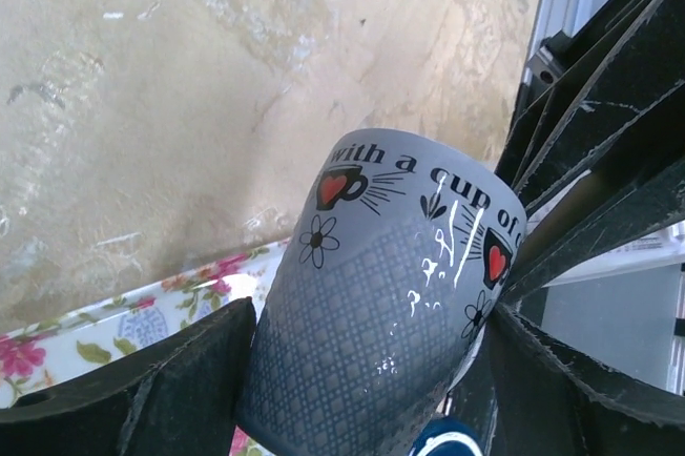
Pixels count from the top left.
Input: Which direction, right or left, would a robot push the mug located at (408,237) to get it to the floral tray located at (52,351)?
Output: left
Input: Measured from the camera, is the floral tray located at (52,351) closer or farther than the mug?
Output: farther
